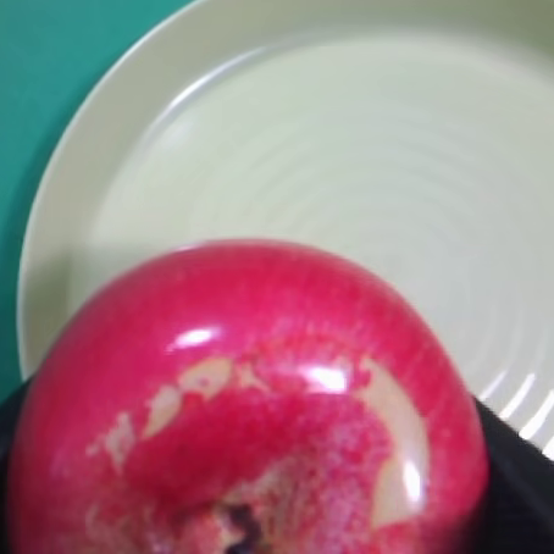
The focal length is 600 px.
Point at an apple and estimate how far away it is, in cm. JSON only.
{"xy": [248, 398], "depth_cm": 7.6}
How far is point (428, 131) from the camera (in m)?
0.168
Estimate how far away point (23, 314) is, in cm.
14.1
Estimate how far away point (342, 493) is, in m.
0.076
